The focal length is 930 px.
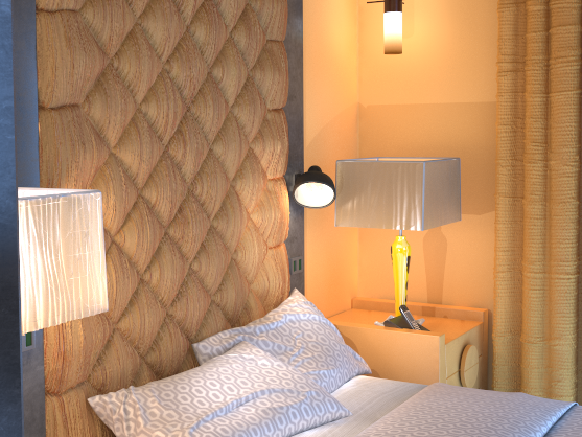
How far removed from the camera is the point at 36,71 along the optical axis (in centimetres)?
272

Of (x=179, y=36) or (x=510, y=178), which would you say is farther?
(x=510, y=178)

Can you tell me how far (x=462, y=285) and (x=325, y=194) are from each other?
973mm

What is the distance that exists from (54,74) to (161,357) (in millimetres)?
1096

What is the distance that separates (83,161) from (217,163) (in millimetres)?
796

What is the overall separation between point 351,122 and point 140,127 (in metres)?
1.88

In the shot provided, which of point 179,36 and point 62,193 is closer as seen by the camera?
point 62,193

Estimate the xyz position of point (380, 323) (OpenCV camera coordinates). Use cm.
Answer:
(41, 48, 431)

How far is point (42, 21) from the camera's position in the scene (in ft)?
8.91

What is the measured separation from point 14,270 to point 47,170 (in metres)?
1.75

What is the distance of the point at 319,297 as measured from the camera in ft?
14.9

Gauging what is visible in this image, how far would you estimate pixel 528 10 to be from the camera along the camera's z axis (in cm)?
419

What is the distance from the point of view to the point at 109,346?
3044 millimetres

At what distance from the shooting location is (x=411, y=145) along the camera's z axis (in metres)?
4.73

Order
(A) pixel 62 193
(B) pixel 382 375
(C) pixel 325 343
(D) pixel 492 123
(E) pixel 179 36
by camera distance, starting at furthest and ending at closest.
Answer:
(D) pixel 492 123 > (B) pixel 382 375 > (C) pixel 325 343 > (E) pixel 179 36 > (A) pixel 62 193

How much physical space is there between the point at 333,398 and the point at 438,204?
1200 mm

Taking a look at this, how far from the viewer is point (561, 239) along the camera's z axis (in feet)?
13.8

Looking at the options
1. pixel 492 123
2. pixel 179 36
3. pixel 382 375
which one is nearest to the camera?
pixel 179 36

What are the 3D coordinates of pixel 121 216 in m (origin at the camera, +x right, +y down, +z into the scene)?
(-0.56, 0.00, 3.04)

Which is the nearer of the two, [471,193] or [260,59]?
[260,59]

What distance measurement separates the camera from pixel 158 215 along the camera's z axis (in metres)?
3.26

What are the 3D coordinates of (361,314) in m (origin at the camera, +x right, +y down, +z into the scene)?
(0.35, 0.48, 4.72)

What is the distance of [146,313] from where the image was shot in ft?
10.4
